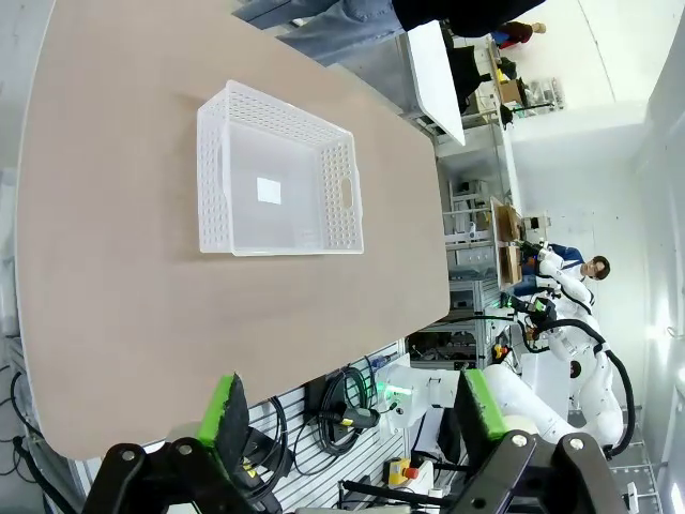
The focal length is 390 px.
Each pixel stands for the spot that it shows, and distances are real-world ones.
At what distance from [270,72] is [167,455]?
24.39 inches

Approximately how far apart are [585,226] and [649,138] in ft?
4.513

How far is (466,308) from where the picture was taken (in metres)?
2.483

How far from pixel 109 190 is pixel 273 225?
26.0cm

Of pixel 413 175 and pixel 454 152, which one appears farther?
pixel 454 152

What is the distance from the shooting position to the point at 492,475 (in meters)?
0.075

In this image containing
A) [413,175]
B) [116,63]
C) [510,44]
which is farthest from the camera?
[510,44]

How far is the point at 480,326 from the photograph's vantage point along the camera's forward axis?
239.5 centimetres

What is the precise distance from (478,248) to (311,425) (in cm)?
223.8

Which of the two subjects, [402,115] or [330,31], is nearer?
[330,31]

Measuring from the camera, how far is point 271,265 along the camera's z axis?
1.840 feet

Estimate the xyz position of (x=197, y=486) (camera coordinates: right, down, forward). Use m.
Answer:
(-0.036, 0.055, 0.080)

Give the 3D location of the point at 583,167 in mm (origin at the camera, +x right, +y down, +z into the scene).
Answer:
(2950, -1156, 3992)

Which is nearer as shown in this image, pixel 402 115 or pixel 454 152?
pixel 402 115

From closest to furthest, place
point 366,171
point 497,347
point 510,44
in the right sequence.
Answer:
point 366,171, point 497,347, point 510,44

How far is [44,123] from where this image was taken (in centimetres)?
29.2

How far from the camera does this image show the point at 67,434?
0.289 meters

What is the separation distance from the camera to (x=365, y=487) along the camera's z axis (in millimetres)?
735

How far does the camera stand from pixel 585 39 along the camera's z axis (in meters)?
3.629

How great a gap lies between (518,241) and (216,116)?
2583 mm

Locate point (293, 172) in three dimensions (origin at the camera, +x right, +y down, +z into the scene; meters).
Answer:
(-0.078, -0.146, 0.621)

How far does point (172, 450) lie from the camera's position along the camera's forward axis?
0.093m

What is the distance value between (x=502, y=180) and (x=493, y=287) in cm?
179.8
